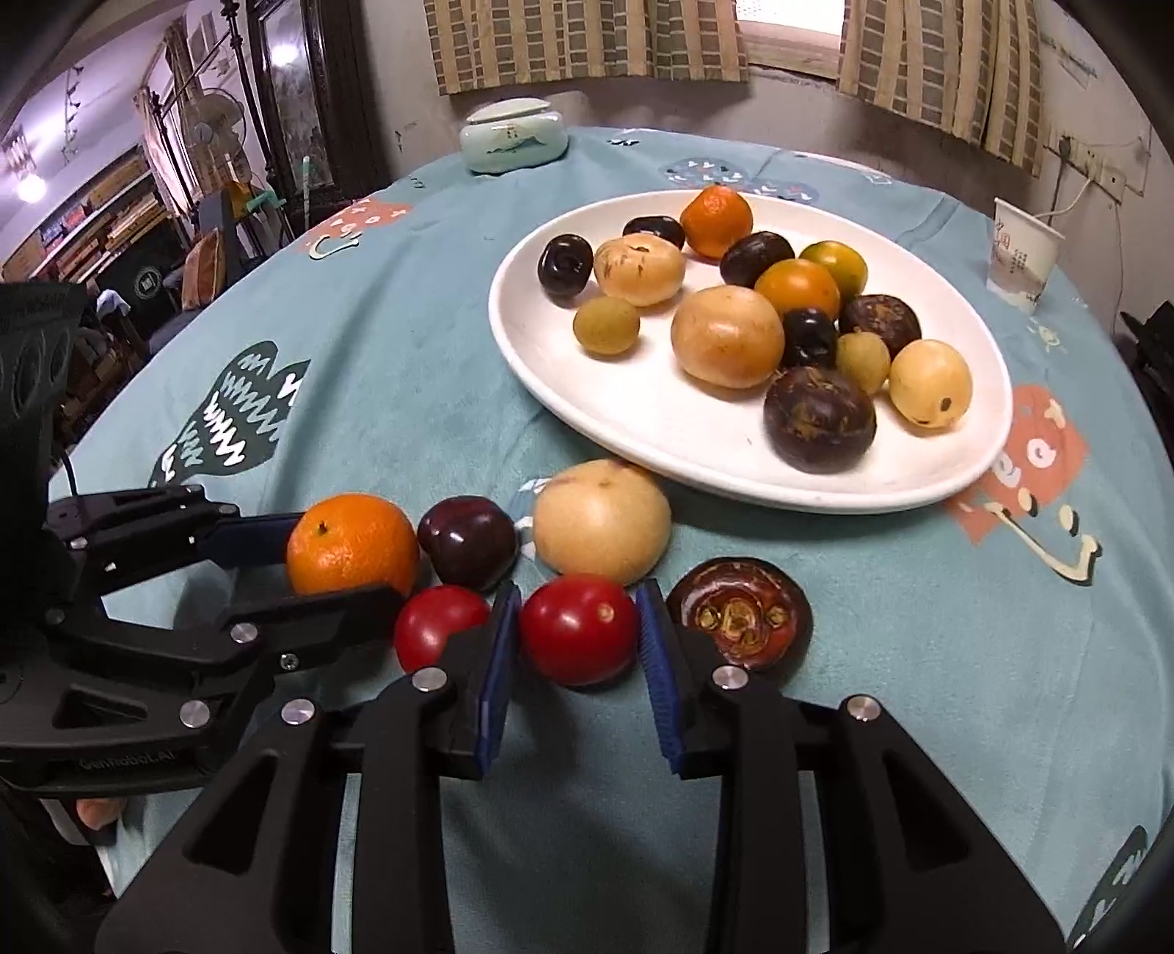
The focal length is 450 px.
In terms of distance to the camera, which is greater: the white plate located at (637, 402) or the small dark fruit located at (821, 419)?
That's the white plate.
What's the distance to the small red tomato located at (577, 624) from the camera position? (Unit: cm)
The depth is 10 cm.
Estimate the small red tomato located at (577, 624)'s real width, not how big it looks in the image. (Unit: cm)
Roughly 3 cm.
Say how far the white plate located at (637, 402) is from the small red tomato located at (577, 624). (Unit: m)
Somewhere around 0.10 m.
